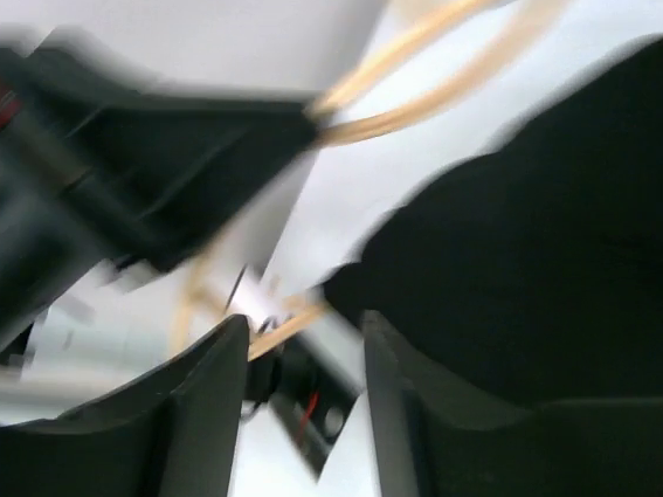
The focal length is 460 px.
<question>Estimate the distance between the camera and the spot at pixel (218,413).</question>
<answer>Approx. 10.6 centimetres</answer>
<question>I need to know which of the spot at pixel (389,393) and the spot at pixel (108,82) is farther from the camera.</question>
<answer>The spot at pixel (108,82)</answer>
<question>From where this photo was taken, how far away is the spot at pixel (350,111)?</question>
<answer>Approx. 74.6 centimetres</answer>
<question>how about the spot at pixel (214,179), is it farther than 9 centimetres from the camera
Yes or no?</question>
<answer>Yes</answer>
